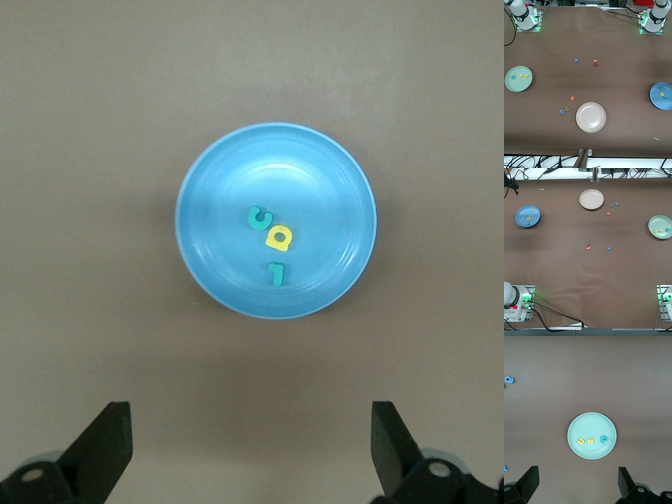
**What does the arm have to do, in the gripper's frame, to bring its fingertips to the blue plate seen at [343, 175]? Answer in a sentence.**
Getting the fingertips onto the blue plate seen at [343, 175] requires moving 7.5 cm right, 12.2 cm up and 25.1 cm forward.

